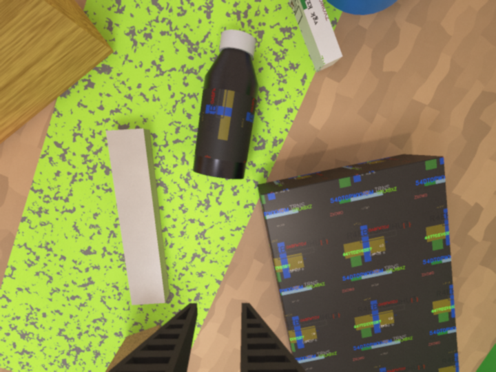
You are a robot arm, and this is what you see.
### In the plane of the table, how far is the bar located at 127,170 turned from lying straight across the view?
87°

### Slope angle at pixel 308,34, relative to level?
89°

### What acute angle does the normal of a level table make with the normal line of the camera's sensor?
10°

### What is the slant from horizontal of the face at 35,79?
90°

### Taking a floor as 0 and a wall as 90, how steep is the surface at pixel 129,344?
90°

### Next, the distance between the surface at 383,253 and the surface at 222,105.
19 cm

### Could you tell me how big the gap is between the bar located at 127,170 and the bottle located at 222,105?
4 cm

